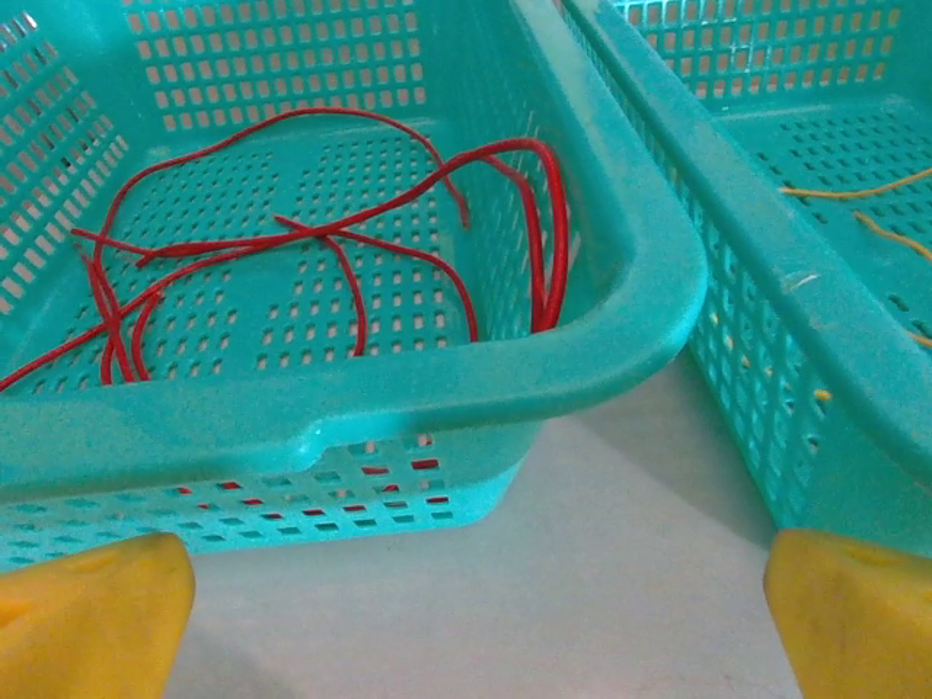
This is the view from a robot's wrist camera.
1. Is the teal basket at (259,437) sitting left or right of the fingertips? Tell me briefly.
Left for the teal basket at (259,437).
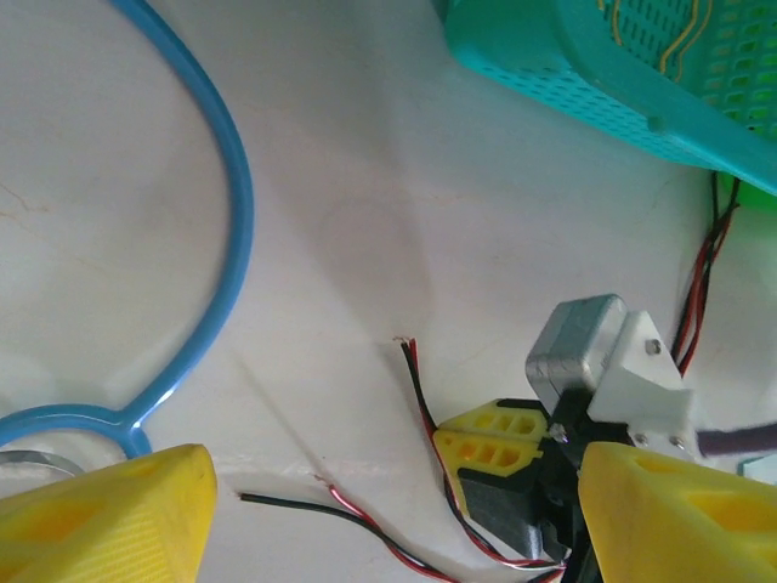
2. Is the teal basket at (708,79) sitting left or right of the fingertips? Tell me briefly.
Right for the teal basket.
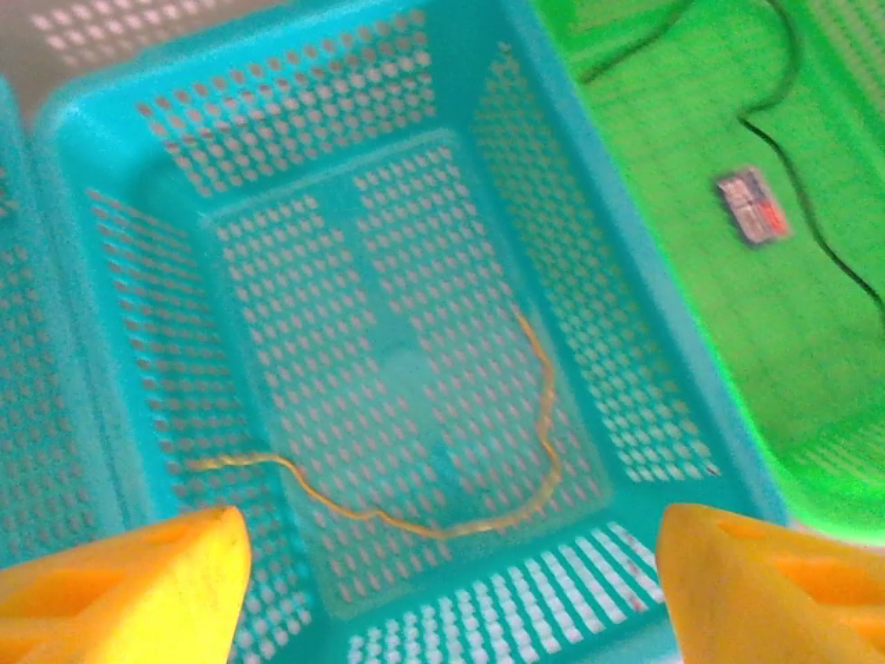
3. Is the small printed tag sitting left or right of the fingertips? Tell me briefly.
Right for the small printed tag.
